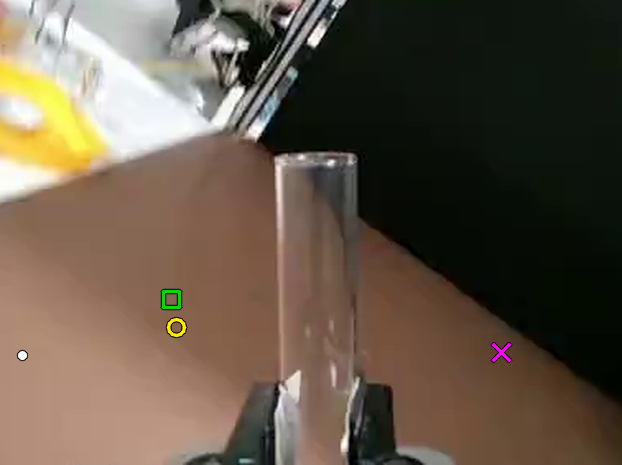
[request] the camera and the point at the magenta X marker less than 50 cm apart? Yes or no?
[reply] No.
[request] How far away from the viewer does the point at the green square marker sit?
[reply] 68.9 cm.
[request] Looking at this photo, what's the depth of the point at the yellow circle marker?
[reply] Approximately 65.1 cm.
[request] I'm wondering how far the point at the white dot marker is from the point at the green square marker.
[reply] Straight line: 19.9 cm.
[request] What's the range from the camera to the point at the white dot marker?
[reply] 50.6 cm.
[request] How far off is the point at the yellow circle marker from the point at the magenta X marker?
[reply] They're about 71.8 cm apart.
